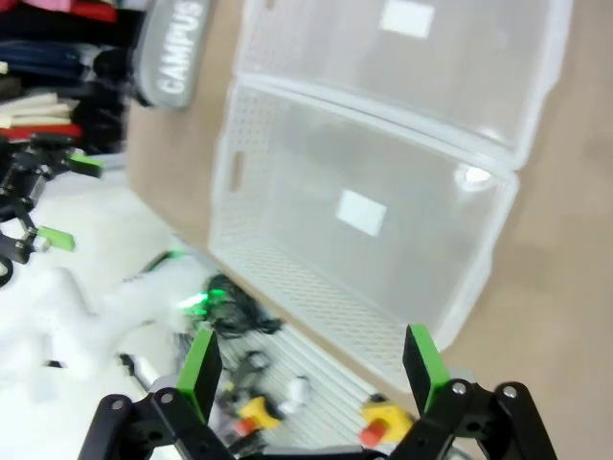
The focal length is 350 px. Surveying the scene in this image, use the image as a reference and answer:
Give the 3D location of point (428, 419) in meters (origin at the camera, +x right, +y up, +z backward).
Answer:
(0.032, -0.049, -0.081)

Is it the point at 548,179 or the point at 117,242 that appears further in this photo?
the point at 117,242

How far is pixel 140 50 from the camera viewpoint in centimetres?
40.0

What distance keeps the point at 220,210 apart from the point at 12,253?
0.792ft

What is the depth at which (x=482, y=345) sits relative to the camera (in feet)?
1.01

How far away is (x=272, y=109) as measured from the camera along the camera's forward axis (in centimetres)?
38.5

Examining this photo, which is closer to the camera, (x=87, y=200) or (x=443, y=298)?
(x=443, y=298)

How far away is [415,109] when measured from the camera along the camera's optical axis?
11.78 inches

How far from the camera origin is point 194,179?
1.744 ft

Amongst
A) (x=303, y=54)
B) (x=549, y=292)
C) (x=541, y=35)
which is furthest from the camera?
(x=303, y=54)

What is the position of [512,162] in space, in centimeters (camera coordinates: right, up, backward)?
(13.6, 5.0, -20.3)

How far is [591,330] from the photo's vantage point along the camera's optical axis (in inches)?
9.21

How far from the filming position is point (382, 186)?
0.34 m

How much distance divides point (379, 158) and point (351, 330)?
176mm

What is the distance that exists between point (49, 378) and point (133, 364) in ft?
3.53

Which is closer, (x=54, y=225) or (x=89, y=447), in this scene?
(x=89, y=447)

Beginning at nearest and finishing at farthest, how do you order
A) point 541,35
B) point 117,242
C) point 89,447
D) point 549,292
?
point 89,447, point 541,35, point 549,292, point 117,242

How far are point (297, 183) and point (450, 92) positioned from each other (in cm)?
20.3

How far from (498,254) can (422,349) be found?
216 millimetres

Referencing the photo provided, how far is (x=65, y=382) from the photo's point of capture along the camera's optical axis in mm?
1587

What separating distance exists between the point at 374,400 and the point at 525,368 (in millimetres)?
317

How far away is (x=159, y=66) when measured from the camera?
0.43m

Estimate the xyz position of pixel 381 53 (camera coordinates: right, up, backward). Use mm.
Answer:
(70, 181, -305)
